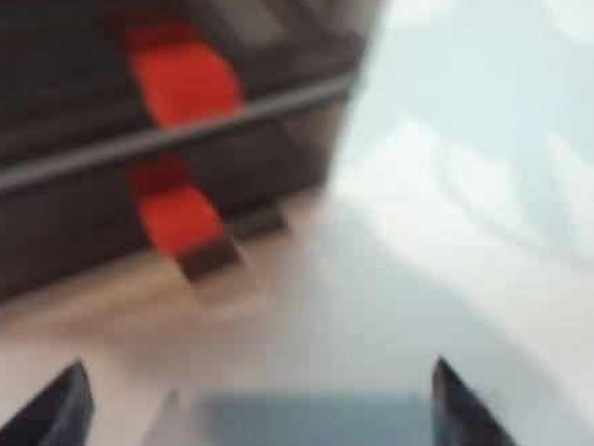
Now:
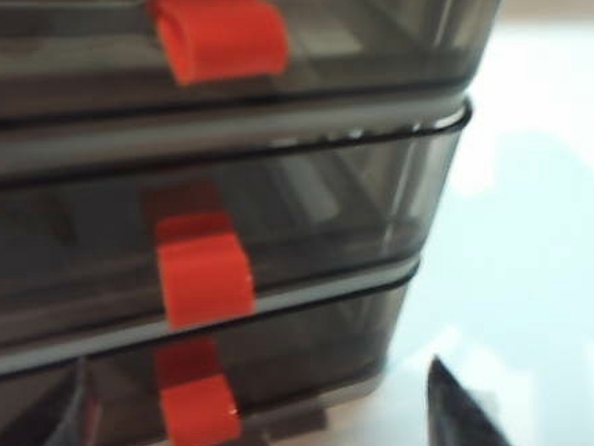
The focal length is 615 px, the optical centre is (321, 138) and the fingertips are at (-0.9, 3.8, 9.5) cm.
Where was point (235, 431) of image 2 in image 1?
[217, 233]
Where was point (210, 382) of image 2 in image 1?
[185, 192]
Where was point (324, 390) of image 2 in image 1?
[279, 199]
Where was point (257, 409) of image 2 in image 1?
[224, 217]
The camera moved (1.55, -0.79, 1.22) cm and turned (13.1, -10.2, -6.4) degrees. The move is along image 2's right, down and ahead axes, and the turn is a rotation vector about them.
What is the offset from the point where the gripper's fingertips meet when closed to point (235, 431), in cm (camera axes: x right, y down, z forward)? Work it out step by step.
Same point in image 1: (217, 233)
Lens distortion: small
Without the rotation = (217, 233) rotated by (-13.1, 10.2, 6.4) degrees = (306, 375)
Parallax in x = 306 - 235 = 71 px
Pixels from centre = 306 - 321 = -15 px
Depth = (focal length * move right - pixels from centre * move ahead) / parallax = (615 * 1.55 - (-15) * 1.22) / 71 = (953.25 - (-18.3)) / 71 = 971.55 / 71 = 13.7 cm
Right of the camera = (x - centre x) * depth / focal length = (235 - 321) * 13.7 / 615 = -1.9 cm
Down from the camera = (y - centre y) * depth / focal length = (431 - 138) * 13.7 / 615 = 6.5 cm
Offset = (right, down, depth) - fingertips = (-1.9, 6.5, 13.7) - (-0.9, 3.8, 9.5) = (-1.0, 2.7, 4.2) cm
Would the fingertips close on that exact spot? no
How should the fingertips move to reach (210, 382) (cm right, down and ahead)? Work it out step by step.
Same point in image 1: (185, 192)
Lens distortion: small
Without the rotation = (185, 192) rotated by (-13.1, 10.2, 6.4) degrees = (280, 326)
Parallax in x = 280 - 210 = 70 px
Pixels from centre = 280 - 321 = -41 px
Depth = (focal length * move right - pixels from centre * move ahead) / parallax = (615 * 1.55 - (-41) * 1.22) / 70 = (953.25 - (-50.02)) / 70 = 1003.27 / 70 = 14.3 cm
Right of the camera = (x - centre x) * depth / focal length = (210 - 321) * 14.3 / 615 = -2.6 cm
Down from the camera = (y - centre y) * depth / focal length = (382 - 138) * 14.3 / 615 = 5.7 cm
Offset = (right, down, depth) - fingertips = (-2.6, 5.7, 14.3) - (-0.9, 3.8, 9.5) = (-1.7, 1.9, 4.8) cm
Would the fingertips close on that exact spot? no
